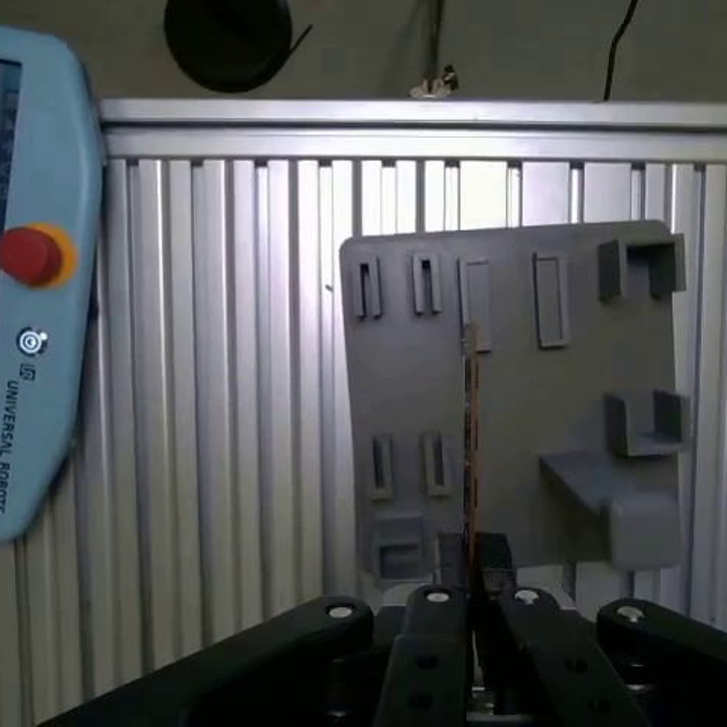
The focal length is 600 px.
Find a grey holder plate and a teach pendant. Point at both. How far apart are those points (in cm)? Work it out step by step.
Grey holder plate: pixel (570, 380), depth ≈ 37.6 cm
Teach pendant: pixel (2, 303), depth ≈ 33.8 cm
Offset in the image plane ≈ 33.6 cm
Depth offset = 37.6 - 33.8 = 3.8 cm
Straight-line distance = sqrt(offset in the image plane^2 + depth offset^2) = sqrt(33.6^2 + 3.8^2) = 33.8 cm
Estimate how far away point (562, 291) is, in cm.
36.4
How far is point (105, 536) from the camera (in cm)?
38.2
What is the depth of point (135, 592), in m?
0.39
